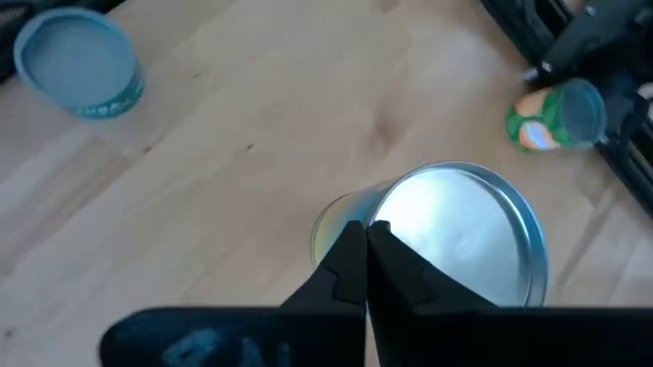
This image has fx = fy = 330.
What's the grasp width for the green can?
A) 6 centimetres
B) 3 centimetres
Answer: A
